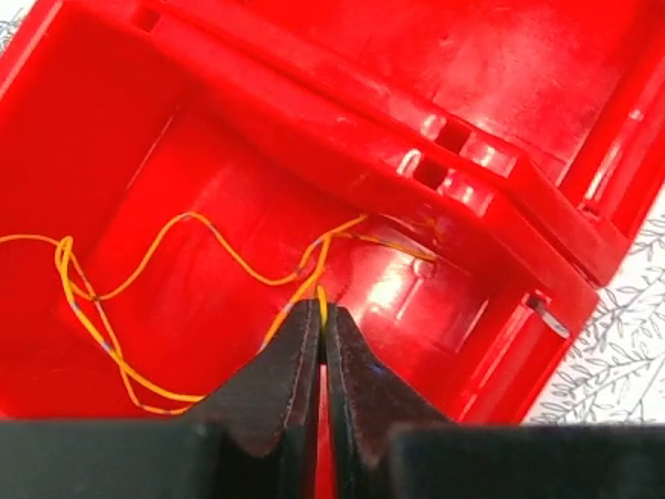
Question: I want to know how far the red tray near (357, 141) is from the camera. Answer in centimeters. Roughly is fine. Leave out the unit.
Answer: 15

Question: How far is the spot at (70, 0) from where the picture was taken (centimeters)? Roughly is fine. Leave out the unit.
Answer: 17

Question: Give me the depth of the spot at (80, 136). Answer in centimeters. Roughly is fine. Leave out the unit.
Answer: 20

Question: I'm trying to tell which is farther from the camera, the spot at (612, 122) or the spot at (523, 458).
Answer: spot at (612, 122)

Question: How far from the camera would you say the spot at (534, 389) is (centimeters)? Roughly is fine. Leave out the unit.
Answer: 17

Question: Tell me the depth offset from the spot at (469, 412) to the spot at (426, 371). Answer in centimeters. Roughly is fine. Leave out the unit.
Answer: 4

